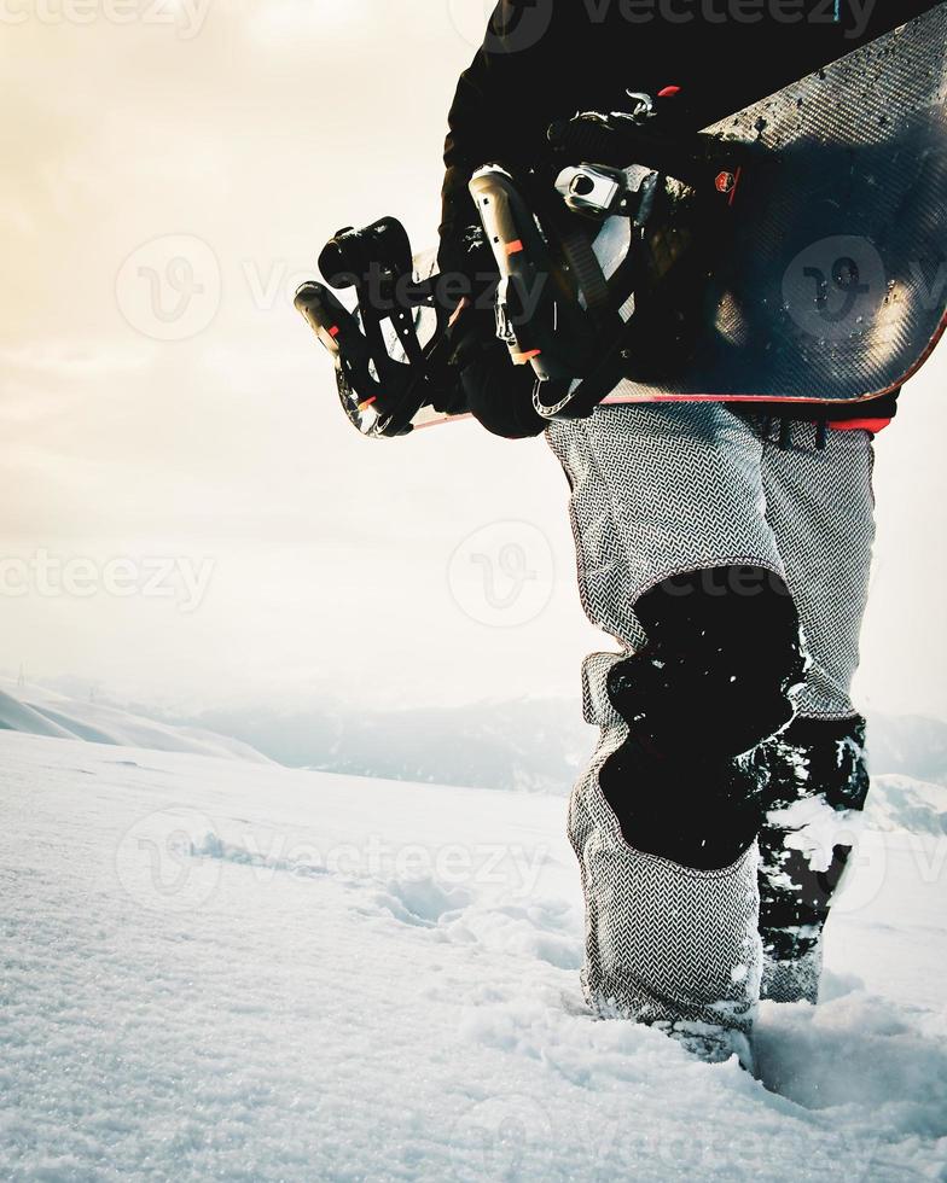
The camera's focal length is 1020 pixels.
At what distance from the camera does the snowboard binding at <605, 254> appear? Roughly 107.7 centimeters.
